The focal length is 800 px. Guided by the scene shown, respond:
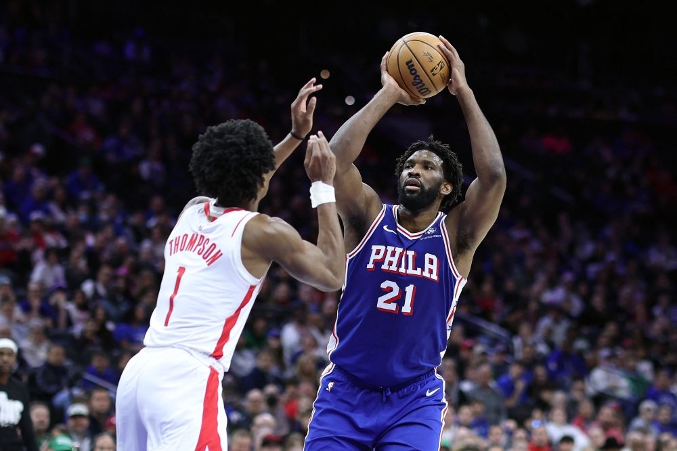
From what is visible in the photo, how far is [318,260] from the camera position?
3828 millimetres

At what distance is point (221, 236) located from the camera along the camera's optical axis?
3801mm

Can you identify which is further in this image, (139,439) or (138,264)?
(138,264)

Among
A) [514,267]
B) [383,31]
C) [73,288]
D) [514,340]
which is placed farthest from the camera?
[383,31]

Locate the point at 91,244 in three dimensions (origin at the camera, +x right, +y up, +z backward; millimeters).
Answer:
(-3549, -277, -11484)

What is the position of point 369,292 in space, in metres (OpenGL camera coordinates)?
(0.18, -0.40, -4.74)

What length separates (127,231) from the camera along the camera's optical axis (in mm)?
11984

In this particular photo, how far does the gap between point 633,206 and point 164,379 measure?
16.8 m

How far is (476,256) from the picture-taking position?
16047mm

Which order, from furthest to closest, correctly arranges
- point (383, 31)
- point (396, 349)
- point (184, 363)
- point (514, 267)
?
point (383, 31) → point (514, 267) → point (396, 349) → point (184, 363)

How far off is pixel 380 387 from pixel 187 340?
139 centimetres

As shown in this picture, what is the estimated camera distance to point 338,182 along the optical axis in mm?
4840

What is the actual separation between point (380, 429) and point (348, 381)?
34 centimetres

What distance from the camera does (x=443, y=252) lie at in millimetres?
4844

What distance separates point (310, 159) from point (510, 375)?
8.43 meters

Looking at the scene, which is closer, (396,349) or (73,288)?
(396,349)

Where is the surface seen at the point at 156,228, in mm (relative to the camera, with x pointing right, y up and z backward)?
(-2709, -45, -11898)

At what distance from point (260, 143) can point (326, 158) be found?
0.39m

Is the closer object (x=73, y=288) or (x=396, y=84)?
(x=396, y=84)

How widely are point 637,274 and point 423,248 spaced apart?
12869 mm

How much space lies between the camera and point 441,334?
188 inches

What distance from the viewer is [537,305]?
14.1 metres

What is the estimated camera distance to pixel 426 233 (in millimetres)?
4914
